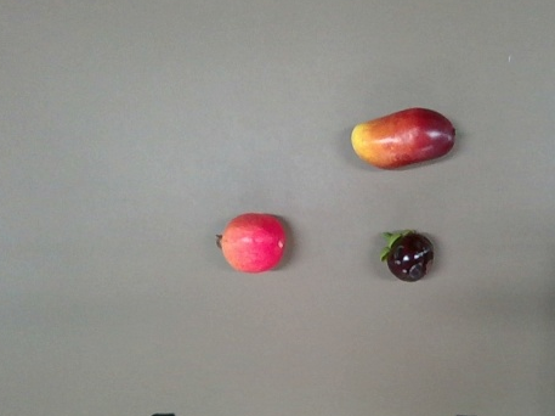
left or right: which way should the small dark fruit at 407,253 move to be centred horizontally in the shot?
Left.
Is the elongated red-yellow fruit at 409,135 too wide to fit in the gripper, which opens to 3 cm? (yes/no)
Yes.
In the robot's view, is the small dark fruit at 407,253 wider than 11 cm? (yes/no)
No.
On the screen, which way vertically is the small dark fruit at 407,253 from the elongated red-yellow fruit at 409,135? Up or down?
Down.
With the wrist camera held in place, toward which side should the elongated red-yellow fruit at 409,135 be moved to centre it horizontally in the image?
Left.
